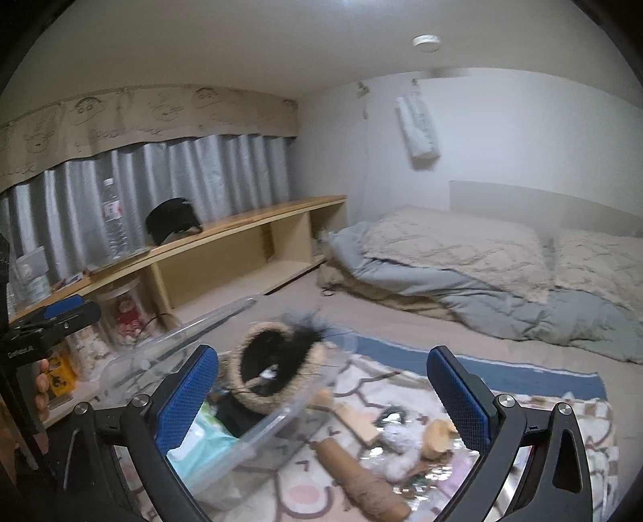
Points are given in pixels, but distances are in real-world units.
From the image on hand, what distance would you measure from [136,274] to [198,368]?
70.1 centimetres

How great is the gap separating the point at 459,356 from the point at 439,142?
3.034 ft

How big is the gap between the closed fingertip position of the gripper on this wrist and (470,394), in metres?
0.079

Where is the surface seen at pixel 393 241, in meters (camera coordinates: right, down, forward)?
(0.242, -0.117, 0.834)

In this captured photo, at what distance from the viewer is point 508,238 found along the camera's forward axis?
65.0 centimetres

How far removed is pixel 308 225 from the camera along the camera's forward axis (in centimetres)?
109.5

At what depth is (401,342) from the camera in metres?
0.643

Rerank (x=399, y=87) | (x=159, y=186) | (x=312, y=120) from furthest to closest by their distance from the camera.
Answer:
(x=312, y=120) > (x=399, y=87) > (x=159, y=186)

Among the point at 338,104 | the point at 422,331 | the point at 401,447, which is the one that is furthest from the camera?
the point at 338,104

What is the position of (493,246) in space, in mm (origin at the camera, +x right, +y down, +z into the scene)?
(544, -92, 657)

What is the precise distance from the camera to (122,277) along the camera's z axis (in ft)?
1.748

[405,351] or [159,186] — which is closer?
[405,351]

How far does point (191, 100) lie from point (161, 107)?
0.484ft

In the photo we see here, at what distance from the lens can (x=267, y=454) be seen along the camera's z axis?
0.966ft

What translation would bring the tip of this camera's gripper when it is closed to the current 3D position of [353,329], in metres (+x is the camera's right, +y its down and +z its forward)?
(0.087, 0.127, 0.598)

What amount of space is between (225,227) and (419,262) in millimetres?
638

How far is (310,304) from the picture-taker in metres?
0.878

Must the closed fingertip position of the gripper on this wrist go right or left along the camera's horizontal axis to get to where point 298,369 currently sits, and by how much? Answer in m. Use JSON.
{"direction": "left", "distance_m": 0.036}

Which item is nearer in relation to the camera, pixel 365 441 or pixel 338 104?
pixel 365 441

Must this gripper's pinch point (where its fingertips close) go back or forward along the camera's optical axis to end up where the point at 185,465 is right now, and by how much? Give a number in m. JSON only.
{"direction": "forward", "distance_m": 0.060}

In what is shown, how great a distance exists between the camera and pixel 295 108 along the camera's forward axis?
4.140ft

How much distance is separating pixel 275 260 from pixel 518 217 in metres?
1.219

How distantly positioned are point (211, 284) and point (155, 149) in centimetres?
63.1

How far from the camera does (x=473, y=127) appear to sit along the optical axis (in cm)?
80.8

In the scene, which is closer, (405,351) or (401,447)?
(401,447)

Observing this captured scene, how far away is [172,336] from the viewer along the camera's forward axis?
1.205ft

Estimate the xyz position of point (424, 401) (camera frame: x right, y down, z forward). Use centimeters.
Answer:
(20.7, 25.9, 42.9)
